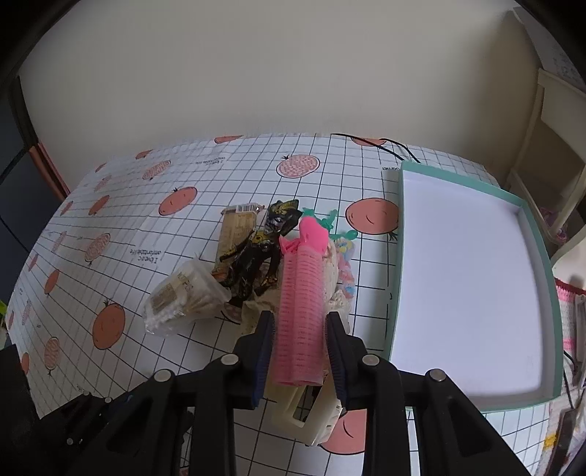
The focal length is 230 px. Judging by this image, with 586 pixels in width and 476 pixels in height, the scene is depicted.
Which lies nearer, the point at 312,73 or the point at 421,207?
the point at 421,207

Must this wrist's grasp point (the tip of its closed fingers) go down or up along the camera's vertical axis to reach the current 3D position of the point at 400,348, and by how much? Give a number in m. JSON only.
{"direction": "down", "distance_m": 0.039}

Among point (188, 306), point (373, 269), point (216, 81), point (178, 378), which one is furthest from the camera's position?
point (216, 81)

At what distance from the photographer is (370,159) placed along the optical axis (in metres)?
0.328

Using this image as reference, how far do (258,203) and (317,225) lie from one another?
0.530 feet

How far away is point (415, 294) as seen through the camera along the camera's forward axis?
190 millimetres

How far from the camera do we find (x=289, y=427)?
98 mm

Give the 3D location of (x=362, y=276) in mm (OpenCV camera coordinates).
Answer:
(63, 18, 211)

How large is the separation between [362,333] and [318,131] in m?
0.414

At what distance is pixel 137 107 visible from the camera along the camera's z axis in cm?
40.7

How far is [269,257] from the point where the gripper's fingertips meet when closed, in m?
0.074

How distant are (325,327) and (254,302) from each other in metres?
0.083

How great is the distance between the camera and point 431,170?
0.836 feet

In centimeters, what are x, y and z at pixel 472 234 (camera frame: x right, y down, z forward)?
(22.0, -3.0, 22.0)

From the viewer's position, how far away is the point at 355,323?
18.5cm

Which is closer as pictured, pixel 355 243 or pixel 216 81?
pixel 355 243

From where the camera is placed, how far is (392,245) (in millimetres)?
228

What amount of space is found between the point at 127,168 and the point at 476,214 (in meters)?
0.768

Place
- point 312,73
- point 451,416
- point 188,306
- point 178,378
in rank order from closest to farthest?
point 451,416, point 178,378, point 188,306, point 312,73

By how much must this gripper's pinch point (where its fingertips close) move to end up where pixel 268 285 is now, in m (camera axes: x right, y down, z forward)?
(-0.024, -0.014, 0.053)

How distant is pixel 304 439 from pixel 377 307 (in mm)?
132

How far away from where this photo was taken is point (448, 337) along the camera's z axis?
0.161m

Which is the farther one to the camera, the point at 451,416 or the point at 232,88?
the point at 232,88

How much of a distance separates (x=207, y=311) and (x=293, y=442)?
0.129 metres

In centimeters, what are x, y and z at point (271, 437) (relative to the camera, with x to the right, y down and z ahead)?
(-2.0, 14.0, 13.5)

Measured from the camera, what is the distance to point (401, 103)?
32.5 centimetres

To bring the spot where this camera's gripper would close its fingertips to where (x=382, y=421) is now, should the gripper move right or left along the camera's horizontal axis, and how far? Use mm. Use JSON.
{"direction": "right", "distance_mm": 23}
